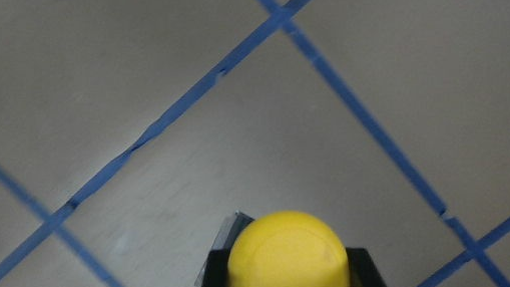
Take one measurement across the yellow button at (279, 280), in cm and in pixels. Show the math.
Actual size: about 3.6 cm
Edge pixels: (230, 280), (348, 280)
Size in pixels = 348 - 230 = 118 px
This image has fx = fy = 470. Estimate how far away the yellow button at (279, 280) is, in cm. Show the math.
Depth = focal length * actual size / size in pixels = 470 * 3.6 / 118 = 14.3 cm
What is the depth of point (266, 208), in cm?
36.8
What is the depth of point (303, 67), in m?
0.344
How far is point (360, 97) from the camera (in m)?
0.348
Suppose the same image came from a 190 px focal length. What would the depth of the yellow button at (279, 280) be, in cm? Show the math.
Depth = focal length * actual size / size in pixels = 190 * 3.6 / 118 = 5.8 cm
